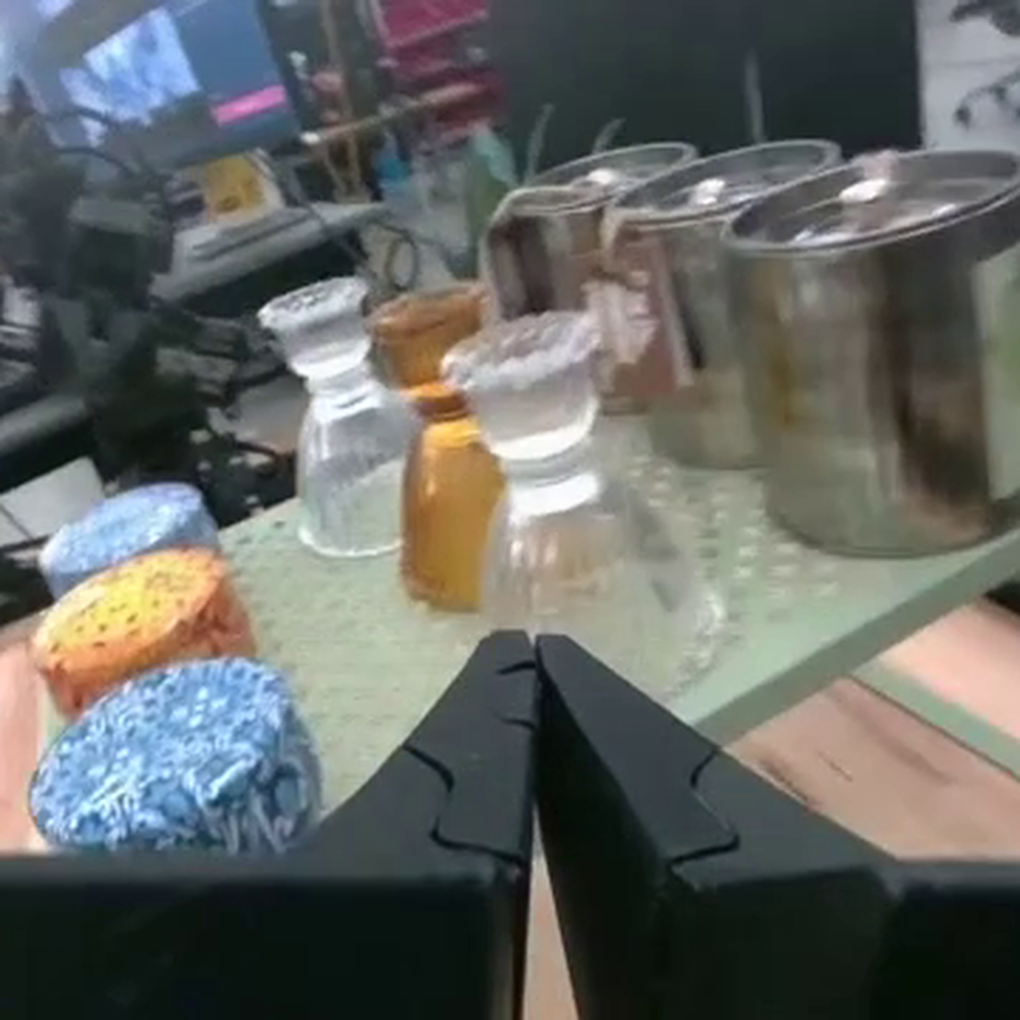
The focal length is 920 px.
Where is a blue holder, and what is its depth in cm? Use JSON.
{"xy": [177, 769], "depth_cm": 19.7}
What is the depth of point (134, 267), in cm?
58.0
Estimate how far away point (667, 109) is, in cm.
213.1
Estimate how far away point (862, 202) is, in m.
0.25
